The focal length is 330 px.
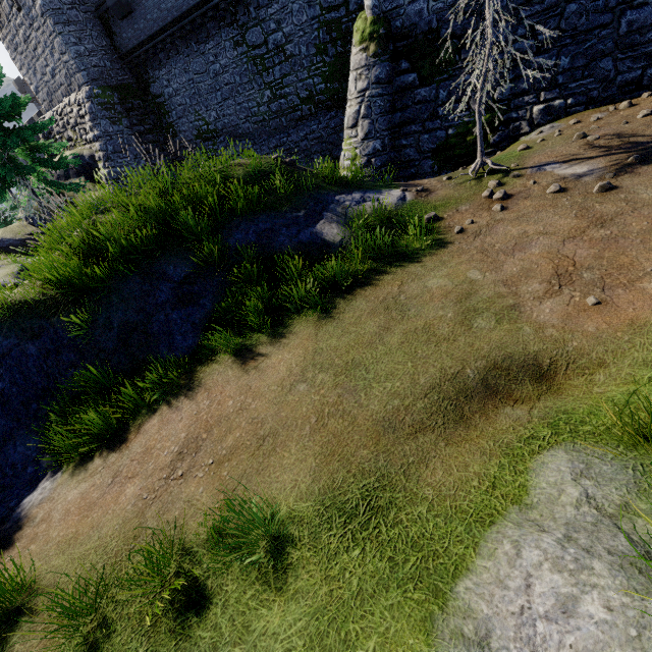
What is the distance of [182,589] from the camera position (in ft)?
12.9

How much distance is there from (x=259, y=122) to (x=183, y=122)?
7.07m

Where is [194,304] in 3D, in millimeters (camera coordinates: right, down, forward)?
(-3111, -517, 7688)

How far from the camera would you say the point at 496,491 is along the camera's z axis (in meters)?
3.32

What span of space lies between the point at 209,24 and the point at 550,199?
70.4ft

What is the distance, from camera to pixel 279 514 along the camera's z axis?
12.5 feet

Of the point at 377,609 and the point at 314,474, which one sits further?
the point at 314,474

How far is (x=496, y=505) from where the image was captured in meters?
3.18

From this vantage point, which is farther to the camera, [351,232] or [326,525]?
[351,232]

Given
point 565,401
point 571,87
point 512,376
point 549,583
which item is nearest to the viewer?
point 549,583

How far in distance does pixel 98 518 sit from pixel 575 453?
6.47 meters

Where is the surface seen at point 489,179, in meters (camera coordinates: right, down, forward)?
(4.54, -4.06, 9.05)

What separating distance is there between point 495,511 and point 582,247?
16.4 ft

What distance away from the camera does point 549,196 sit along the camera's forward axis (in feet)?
24.3

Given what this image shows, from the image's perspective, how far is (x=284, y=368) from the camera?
599cm

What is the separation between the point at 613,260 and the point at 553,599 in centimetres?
517

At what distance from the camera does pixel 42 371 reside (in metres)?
7.18

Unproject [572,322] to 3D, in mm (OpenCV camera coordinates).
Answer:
(3464, -50, 4590)

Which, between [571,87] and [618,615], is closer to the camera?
[618,615]

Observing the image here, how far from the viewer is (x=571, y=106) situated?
10.7 metres

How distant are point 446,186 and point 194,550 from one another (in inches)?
394

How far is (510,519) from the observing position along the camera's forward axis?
2982 millimetres

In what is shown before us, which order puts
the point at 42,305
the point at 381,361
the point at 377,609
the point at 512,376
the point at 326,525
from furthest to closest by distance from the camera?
the point at 42,305 → the point at 381,361 → the point at 512,376 → the point at 326,525 → the point at 377,609
